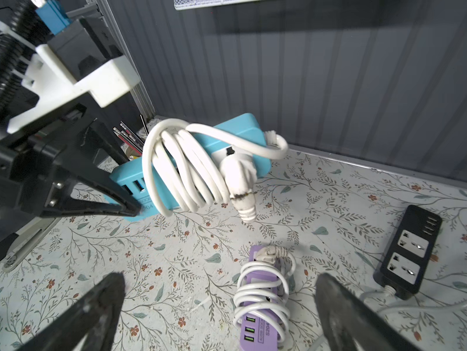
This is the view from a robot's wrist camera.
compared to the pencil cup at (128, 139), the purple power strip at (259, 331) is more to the right in this shot.
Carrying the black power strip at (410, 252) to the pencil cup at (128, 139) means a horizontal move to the left in the frame.
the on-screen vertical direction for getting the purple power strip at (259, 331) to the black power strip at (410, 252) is up
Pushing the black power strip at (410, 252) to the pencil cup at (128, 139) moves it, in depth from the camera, farther
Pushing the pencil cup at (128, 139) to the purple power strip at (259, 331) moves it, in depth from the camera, closer
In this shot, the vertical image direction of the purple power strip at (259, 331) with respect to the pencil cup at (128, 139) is down.
